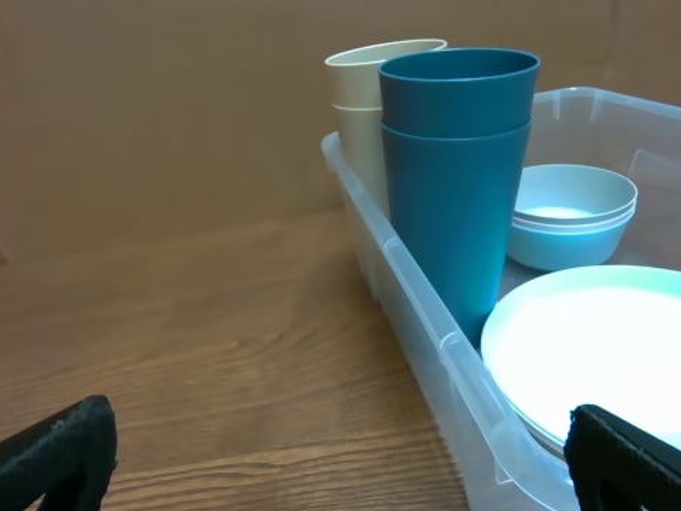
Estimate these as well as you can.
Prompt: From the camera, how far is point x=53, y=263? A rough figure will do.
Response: 61 cm.

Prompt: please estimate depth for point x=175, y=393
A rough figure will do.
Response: 36 cm.

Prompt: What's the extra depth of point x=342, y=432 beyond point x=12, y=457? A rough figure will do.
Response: 23 cm.

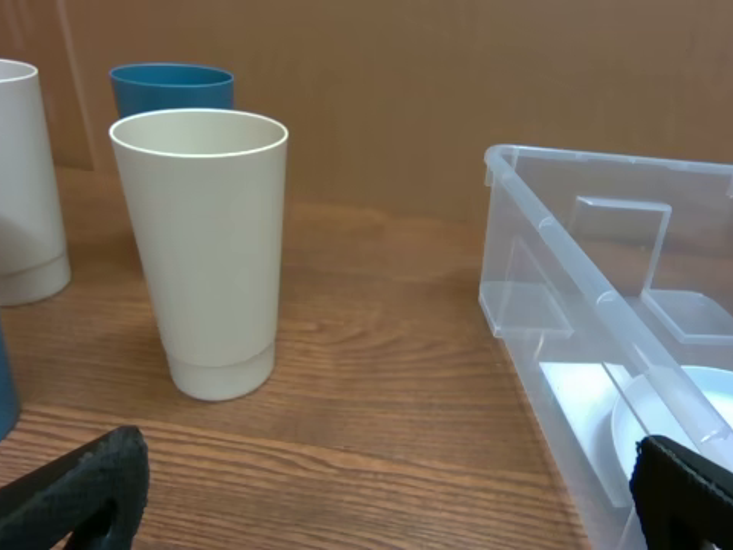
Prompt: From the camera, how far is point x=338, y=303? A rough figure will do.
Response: 44 cm.

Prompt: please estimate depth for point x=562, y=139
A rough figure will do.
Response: 54 cm.

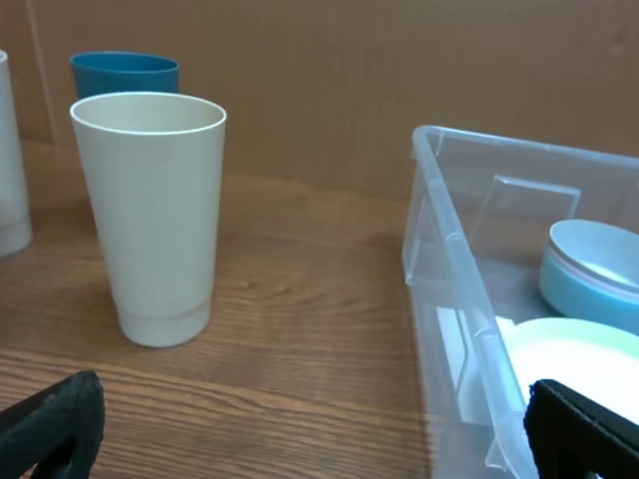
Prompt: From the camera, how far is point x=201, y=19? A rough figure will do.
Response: 53 cm.

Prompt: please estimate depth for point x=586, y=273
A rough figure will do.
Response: 36 cm.

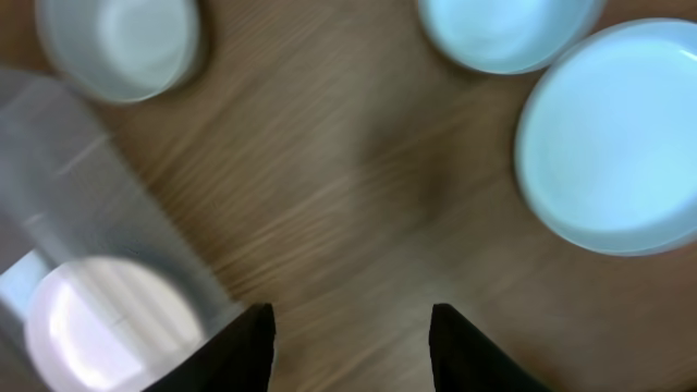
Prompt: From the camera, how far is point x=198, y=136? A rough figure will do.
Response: 33 cm.

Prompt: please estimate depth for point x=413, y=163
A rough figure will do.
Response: 32 cm.

